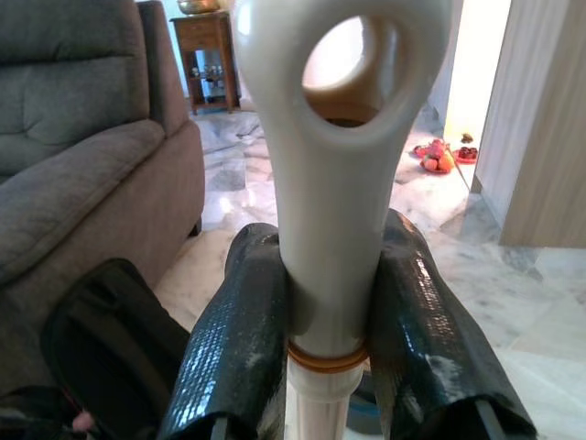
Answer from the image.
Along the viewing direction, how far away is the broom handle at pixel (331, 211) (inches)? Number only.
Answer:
2.5
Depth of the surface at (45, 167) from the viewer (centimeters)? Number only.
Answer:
86.6
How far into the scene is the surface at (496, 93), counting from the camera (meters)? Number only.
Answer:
1.375
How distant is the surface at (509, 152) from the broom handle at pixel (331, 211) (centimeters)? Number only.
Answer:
140.7
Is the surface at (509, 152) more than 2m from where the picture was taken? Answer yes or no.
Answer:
No
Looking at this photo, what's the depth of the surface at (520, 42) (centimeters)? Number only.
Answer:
119.2
